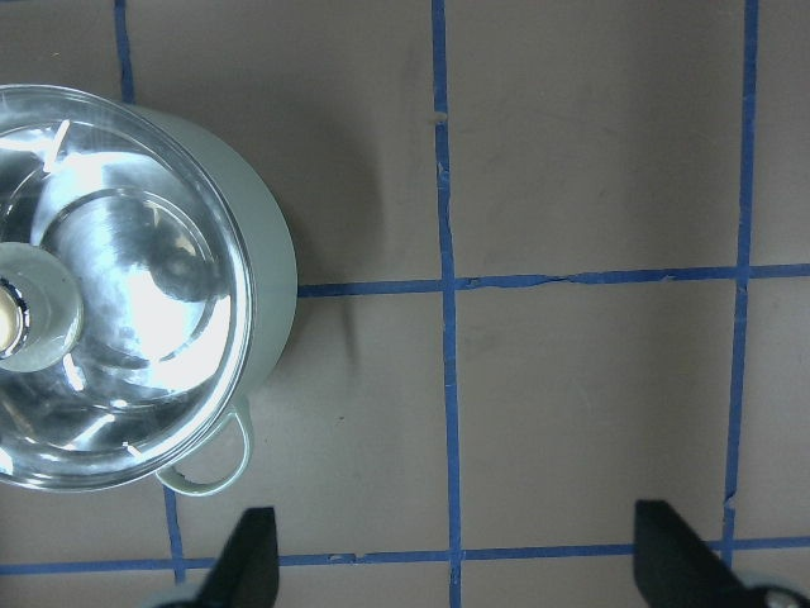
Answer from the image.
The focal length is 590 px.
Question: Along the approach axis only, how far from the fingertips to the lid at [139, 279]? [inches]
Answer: 11.1 inches.

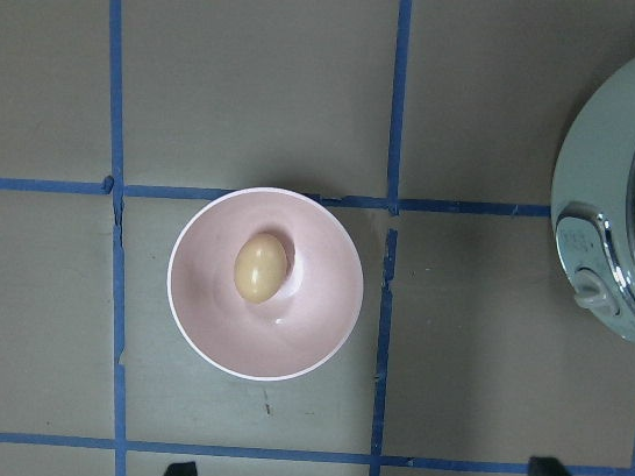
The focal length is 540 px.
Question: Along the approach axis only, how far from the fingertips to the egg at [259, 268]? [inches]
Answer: 10.9 inches.

